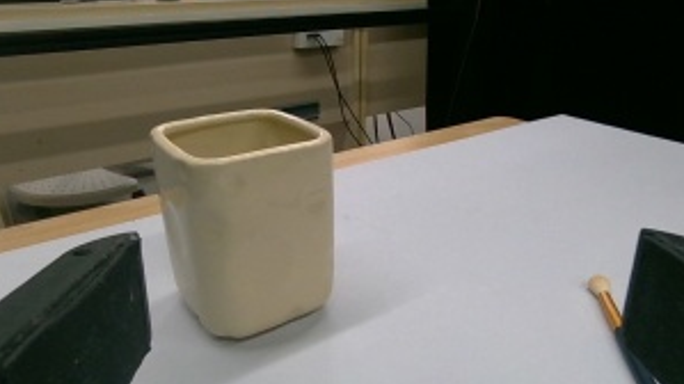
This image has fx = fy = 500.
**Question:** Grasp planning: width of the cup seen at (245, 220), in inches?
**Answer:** Roughly 3.6 in.

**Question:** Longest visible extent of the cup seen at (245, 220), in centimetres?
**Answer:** Roughly 13.1 cm.

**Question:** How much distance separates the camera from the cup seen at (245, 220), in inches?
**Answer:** Roughly 9.9 in.

